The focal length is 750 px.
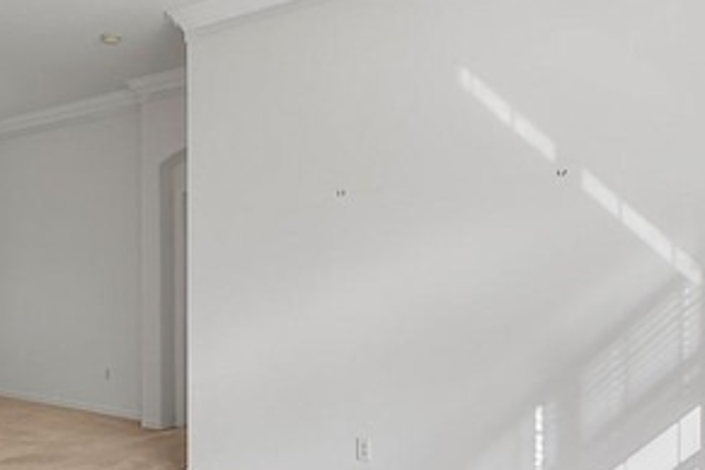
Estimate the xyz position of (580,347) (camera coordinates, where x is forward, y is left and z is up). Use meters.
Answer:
(3.47, -0.98, -0.50)

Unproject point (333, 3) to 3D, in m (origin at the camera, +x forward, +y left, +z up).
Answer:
(4.23, 0.13, 1.26)

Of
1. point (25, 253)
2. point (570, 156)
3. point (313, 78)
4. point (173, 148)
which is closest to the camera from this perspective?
point (570, 156)

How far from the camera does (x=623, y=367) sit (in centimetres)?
337

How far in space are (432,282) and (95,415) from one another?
4316mm

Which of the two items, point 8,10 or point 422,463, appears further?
point 8,10

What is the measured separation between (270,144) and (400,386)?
1.57 meters

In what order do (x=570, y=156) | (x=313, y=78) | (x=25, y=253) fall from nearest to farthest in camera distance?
(x=570, y=156), (x=313, y=78), (x=25, y=253)

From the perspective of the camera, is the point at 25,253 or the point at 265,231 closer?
the point at 265,231

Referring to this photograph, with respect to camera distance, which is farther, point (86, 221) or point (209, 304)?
point (86, 221)

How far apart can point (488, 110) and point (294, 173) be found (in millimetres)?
1136

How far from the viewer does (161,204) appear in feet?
20.8

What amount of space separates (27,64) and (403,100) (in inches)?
132

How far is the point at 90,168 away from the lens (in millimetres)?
7138

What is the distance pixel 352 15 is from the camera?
416cm

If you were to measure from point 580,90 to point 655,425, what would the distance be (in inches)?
57.6

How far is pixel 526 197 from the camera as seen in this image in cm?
364

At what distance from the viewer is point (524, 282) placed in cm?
361

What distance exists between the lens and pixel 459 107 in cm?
383

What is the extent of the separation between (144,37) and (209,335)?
218 centimetres

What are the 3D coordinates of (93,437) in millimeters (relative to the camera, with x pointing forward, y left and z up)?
(5803, 2105, -1642)

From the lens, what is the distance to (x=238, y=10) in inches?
176

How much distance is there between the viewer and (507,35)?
374 centimetres
